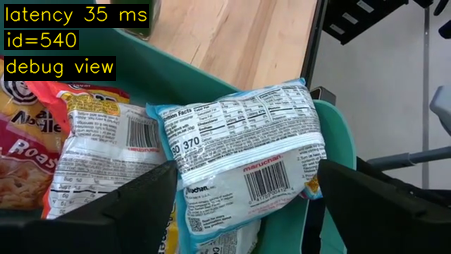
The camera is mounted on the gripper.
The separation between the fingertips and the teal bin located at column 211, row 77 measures 11 cm.
